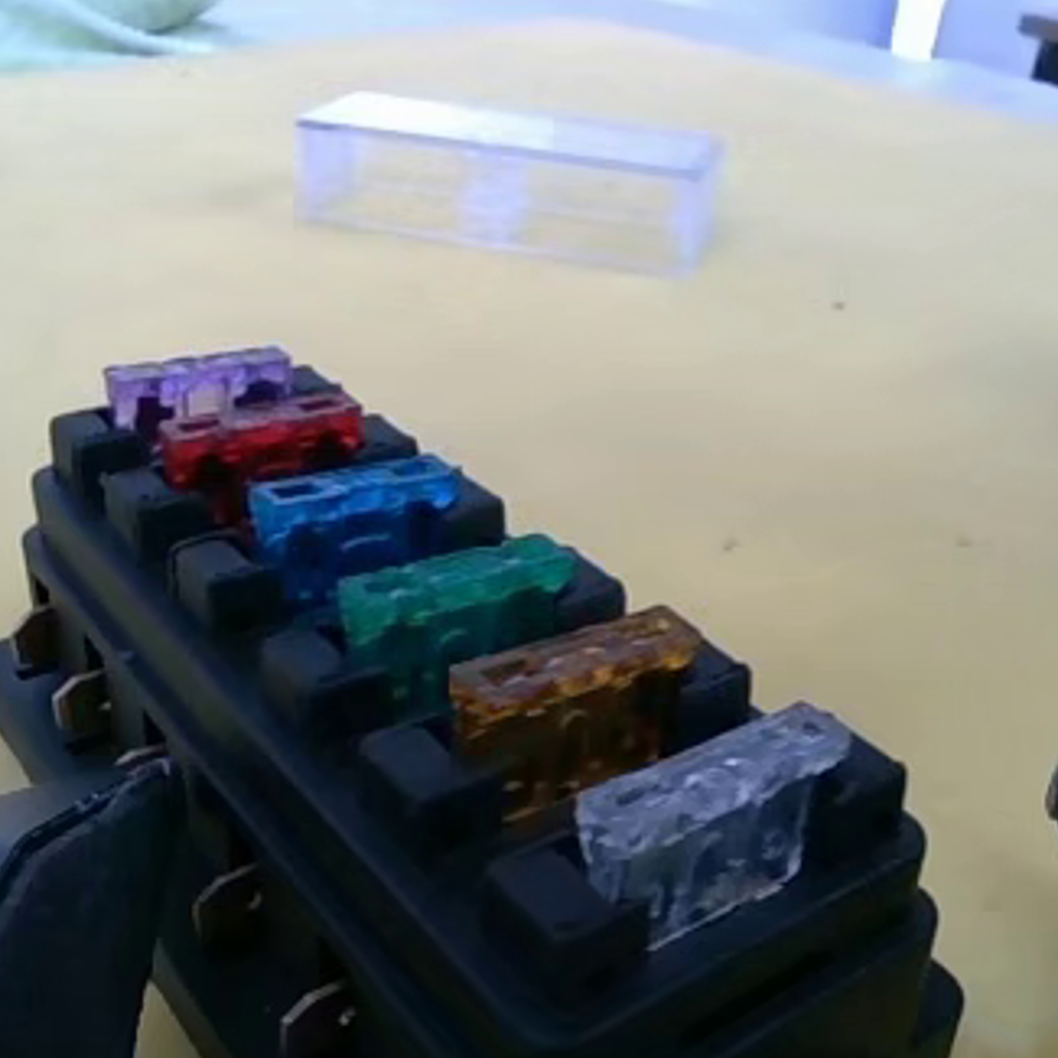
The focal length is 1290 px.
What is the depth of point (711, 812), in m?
0.088
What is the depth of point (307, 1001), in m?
0.101
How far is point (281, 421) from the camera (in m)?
0.136
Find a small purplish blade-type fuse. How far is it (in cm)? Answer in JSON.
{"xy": [691, 835], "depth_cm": 8.6}
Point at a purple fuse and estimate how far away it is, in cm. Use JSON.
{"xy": [193, 385], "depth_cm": 14.3}
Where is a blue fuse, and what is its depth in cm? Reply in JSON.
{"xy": [330, 525], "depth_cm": 11.7}
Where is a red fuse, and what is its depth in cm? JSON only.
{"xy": [229, 450], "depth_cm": 13.1}
